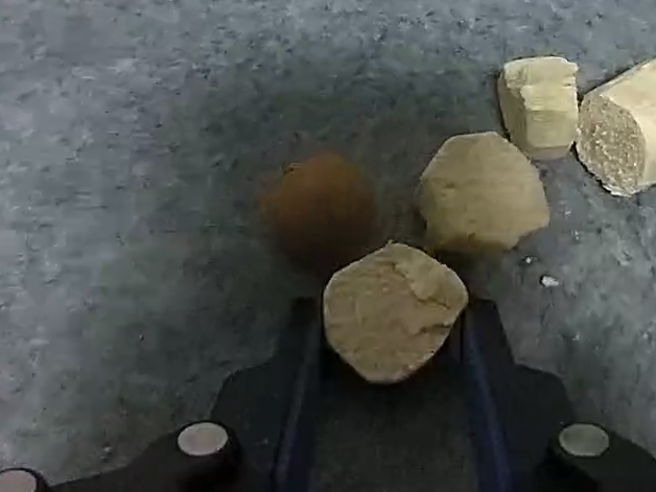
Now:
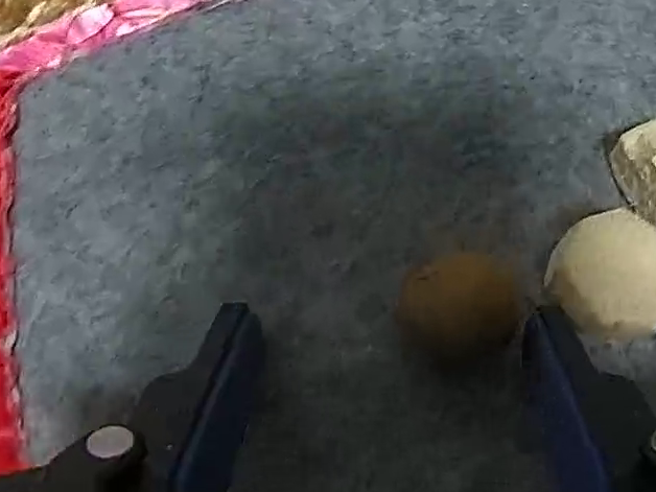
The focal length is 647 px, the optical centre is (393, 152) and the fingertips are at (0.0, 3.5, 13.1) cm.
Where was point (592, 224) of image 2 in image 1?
[461, 144]
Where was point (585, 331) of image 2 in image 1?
[443, 242]
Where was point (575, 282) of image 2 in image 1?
[435, 194]
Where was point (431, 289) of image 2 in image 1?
[292, 184]
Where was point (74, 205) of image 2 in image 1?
out of view
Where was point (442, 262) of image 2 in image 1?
[309, 162]
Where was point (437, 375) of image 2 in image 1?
[295, 267]
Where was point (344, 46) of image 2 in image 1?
out of view
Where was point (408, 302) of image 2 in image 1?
[274, 196]
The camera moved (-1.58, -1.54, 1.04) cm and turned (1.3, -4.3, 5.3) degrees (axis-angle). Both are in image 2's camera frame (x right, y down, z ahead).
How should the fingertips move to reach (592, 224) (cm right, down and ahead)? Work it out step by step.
Match in image 1: (461, 144)
Lens distortion: too large to triangulate
Estimated depth: about 12.3 cm
Right of the camera = (x - centre x) * depth / focal length = (592 - 393) * 12.3 / 647 = 3.8 cm
Down from the camera = (y - centre y) * depth / focal length = (224 - 152) * 12.3 / 647 = 1.4 cm
Offset = (right, down, depth) - fingertips = (3.8, 1.4, 12.3) - (0.0, 3.5, 13.1) = (3.8, -2.1, -0.8) cm
Is that point where the fingertips would close? no
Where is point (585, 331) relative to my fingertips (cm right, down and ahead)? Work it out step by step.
Match in image 1: (443, 242)
Lens distortion: too large to triangulate
Estimated depth: about 11.7 cm
Right of the camera: about 3.7 cm
Down from the camera: about 3.4 cm
Offset = (right, down, depth) - fingertips = (3.7, 3.4, 11.7) - (0.0, 3.5, 13.1) = (3.7, -0.1, -1.4) cm
Is that point where the fingertips would close? maybe
